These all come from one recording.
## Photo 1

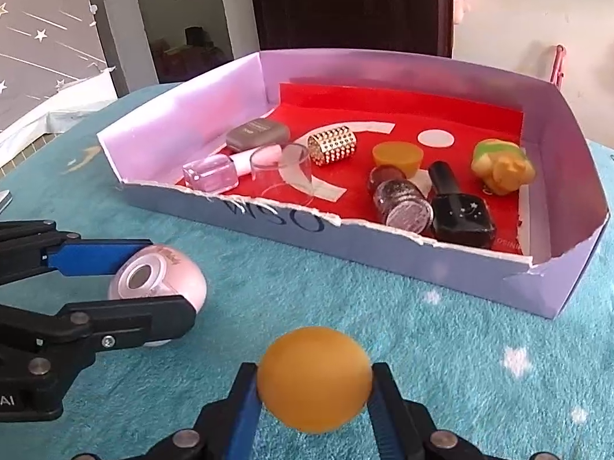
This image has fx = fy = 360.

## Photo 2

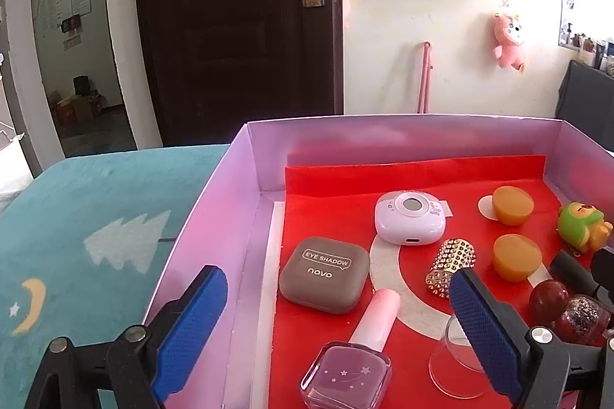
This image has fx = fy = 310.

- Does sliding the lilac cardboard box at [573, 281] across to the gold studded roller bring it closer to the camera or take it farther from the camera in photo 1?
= farther
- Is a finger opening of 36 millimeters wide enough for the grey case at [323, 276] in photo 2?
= Nope
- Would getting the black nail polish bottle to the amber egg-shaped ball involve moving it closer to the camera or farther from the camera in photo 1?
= closer
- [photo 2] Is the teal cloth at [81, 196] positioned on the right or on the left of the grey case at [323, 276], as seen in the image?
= left
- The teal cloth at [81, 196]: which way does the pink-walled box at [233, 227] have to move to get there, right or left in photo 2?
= left
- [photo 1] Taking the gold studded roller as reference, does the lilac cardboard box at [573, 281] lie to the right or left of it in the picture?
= right
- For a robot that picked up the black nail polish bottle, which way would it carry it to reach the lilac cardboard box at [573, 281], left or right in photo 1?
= right
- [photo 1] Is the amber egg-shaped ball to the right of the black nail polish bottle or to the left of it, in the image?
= left
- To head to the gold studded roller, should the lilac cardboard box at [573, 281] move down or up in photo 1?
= up
